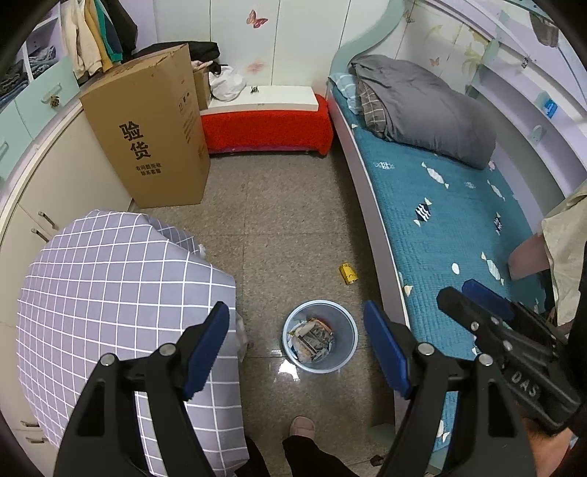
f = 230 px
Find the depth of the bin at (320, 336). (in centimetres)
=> About 83.2 cm from the camera.
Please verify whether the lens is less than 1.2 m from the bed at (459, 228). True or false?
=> True
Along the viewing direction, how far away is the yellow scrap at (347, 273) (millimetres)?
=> The yellow scrap at (347, 273) sits about 1028 mm away.
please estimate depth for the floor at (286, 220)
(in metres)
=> Somewhere near 1.187 m.
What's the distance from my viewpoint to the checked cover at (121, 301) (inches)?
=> 10.0 in from the camera.
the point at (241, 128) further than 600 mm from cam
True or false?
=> True
